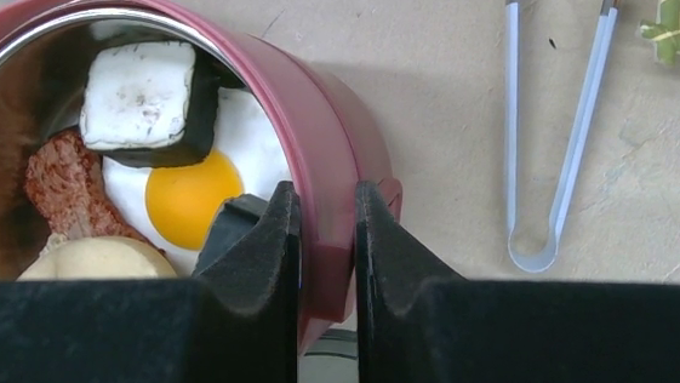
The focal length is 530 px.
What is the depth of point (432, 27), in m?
0.288
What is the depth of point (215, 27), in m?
0.145
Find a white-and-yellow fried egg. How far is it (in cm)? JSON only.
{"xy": [166, 199], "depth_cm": 19.3}
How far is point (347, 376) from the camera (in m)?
0.276
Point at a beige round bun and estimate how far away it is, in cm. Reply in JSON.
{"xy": [109, 257], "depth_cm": 17.5}
